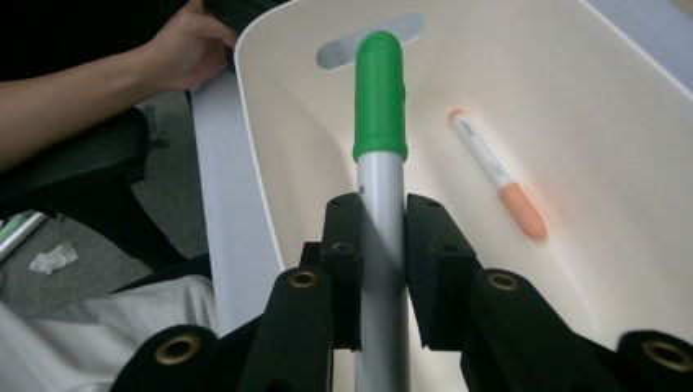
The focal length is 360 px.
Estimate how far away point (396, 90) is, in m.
0.128
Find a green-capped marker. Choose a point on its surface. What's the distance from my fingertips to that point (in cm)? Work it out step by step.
Where the fingertips would meet: pixel (374, 216), depth ~ 11.2 cm
Green-capped marker: pixel (380, 123), depth ~ 11.7 cm
Forward = object depth - fingertip depth = 11.7 - 11.2 = 0.5 cm
Right of the fingertips ~ 0.2 cm
Down from the fingertips ~ -3.0 cm
Straight-line distance = sqrt(forward**2 + right**2 + down**2) = sqrt(0.5**2 + 0.2**2 + (-3.0)**2) = 3.0 cm
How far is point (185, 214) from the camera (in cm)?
114.7
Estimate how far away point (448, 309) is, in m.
0.075
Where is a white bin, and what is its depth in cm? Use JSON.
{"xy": [621, 123], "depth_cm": 19.0}
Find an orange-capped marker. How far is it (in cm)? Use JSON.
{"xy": [496, 172], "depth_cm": 28.4}
